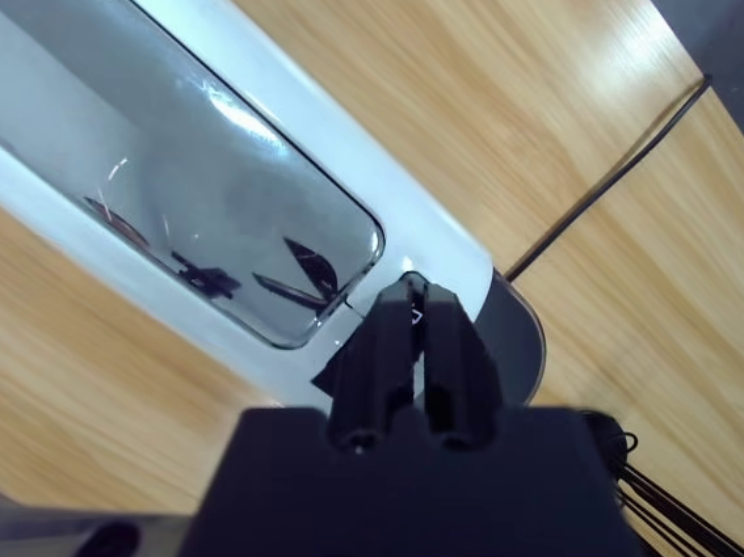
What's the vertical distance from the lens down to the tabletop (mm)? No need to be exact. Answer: It's 336 mm up.
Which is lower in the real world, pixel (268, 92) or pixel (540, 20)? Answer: It's pixel (540, 20).
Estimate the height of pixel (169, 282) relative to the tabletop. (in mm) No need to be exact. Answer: Its height is 215 mm.
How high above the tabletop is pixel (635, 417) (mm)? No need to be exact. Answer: It's 0 mm up.
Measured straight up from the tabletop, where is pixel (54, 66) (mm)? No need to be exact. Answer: It's 216 mm up.
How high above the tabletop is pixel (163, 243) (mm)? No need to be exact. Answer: Its height is 216 mm.
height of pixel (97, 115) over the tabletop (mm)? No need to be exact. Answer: Its height is 216 mm.
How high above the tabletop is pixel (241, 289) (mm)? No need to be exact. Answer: Its height is 217 mm.
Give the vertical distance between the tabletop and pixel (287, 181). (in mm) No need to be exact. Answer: Its height is 217 mm.
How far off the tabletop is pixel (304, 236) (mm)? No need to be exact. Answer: It's 218 mm up.
